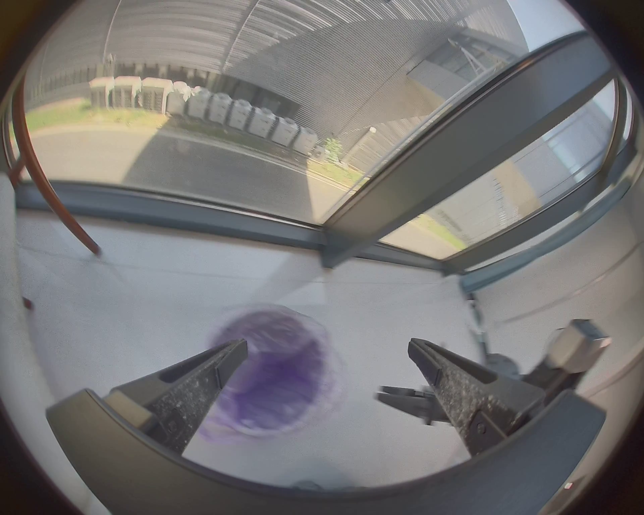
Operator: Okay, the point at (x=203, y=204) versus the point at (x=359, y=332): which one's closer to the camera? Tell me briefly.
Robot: The closer one is the point at (x=203, y=204).
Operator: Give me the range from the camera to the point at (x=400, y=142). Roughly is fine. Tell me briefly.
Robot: It's about 382 mm away.
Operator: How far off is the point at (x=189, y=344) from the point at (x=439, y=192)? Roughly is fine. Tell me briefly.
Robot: I'd say 707 mm.
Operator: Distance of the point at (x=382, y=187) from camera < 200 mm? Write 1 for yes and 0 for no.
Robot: 0
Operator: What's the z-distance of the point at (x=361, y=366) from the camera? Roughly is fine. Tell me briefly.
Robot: Maybe 603 mm.
